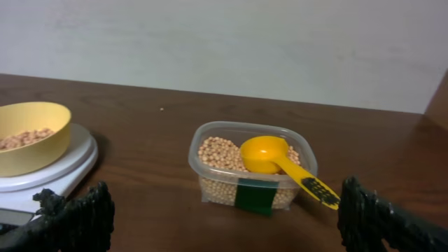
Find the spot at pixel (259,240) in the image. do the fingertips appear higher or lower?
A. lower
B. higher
B
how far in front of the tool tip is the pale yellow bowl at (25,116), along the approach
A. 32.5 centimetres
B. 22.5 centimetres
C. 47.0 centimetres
B
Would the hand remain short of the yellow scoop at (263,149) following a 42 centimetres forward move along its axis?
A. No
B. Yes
A
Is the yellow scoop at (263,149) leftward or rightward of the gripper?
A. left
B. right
B
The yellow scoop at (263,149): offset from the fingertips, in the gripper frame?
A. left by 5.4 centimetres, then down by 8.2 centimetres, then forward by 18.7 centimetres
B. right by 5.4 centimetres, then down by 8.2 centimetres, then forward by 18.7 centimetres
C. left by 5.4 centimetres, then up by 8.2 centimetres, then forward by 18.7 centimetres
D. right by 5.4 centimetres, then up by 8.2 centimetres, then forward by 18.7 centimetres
B
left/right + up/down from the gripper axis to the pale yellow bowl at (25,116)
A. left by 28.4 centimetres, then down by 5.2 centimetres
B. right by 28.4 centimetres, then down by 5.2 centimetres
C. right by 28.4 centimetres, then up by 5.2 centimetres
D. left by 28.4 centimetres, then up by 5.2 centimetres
A
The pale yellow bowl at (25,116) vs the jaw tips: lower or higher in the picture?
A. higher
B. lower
A
